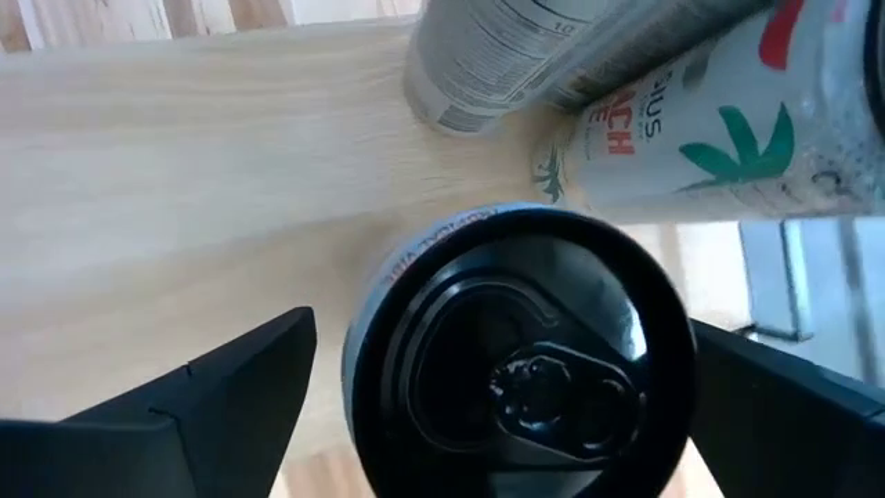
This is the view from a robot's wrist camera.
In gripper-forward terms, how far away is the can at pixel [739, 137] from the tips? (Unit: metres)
0.013 meters

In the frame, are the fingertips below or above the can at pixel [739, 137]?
below

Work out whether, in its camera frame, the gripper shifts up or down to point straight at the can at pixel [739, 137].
up

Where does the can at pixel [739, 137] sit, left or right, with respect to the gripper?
right

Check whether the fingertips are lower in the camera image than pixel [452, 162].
yes

